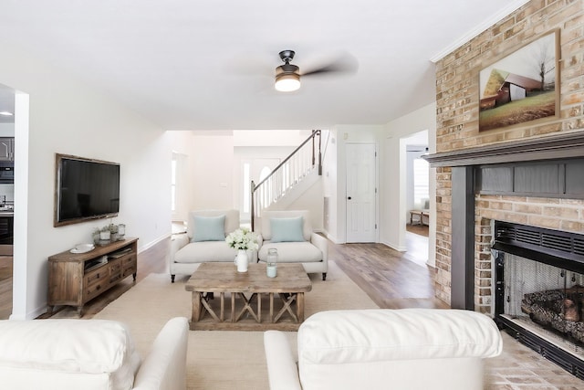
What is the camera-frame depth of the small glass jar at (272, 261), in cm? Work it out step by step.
Edges: (272, 248), (271, 278)
True size across the line of sight ≈ 29.1 cm
Apparent size = sqrt((272 - 271)^2 + (278 - 248)^2) = 30 px
Focal length ≈ 300 px
Distance = focal length * true size / apparent size = 300 * 29.1 / 30 = 291.0 cm
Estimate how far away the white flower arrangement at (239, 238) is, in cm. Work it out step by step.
Edges: (225, 238), (258, 238)
True size across the line of sight ≈ 33.4 cm
Apparent size = 258 - 225 = 33 px
Distance = focal length * true size / apparent size = 300 * 33.4 / 33 = 303.6 cm
